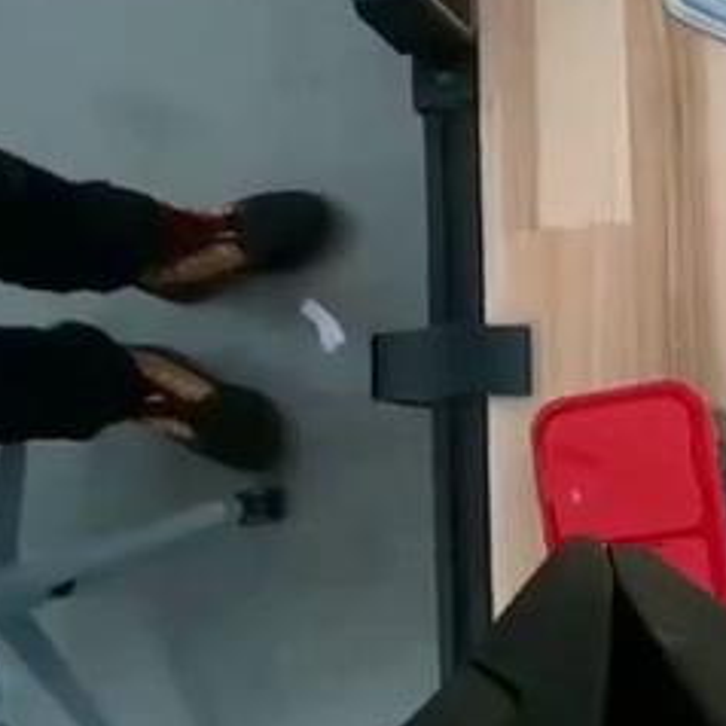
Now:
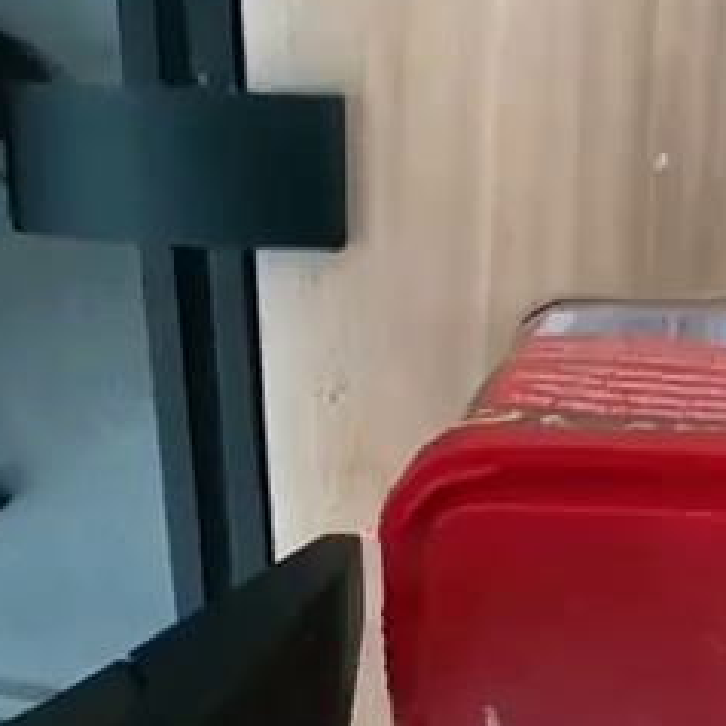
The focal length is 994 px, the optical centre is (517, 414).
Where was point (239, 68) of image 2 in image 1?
[481, 317]
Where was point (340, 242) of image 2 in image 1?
[529, 393]
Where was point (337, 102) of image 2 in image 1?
[527, 328]
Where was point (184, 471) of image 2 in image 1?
[446, 518]
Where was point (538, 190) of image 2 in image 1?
[620, 362]
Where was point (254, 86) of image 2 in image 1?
[488, 324]
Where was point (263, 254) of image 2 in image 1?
[491, 400]
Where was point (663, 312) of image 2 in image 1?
hidden
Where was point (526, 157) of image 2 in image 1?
[614, 347]
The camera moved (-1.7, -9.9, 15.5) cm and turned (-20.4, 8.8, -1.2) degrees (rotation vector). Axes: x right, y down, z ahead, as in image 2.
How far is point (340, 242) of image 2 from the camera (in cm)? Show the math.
Match in image 1: (529, 393)
Lens distortion: small
With the camera's turn undone = (529, 393) rotated by (20.4, -8.8, 1.2) degrees = (373, 16)
Disparity in y = 16 - 242 = -226 px
Pixels from centre = 16 - 414 = -398 px
Depth = (focal length * move down - pixels from centre * move ahead) / disparity = (994 * (-9.9) - (-398) * 15.5) / (-226) = (-9840.6 - (-6169)) / (-226) = -3671.6 / (-226) = 16.2 cm
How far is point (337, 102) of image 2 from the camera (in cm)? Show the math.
Match in image 1: (527, 328)
Lens distortion: small
With the camera's turn undone = (527, 328) rotated by (20.4, -8.8, 1.2) degrees = (371, -62)
Disparity in y = -62 - 102 = -164 px
Pixels from centre = -62 - 414 = -476 px
Depth = (focal length * move down - pixels from centre * move ahead) / disparity = (994 * (-9.9) - (-476) * 15.5) / (-164) = (-9840.6 - (-7378)) / (-164) = -2462.6 / (-164) = 15.0 cm
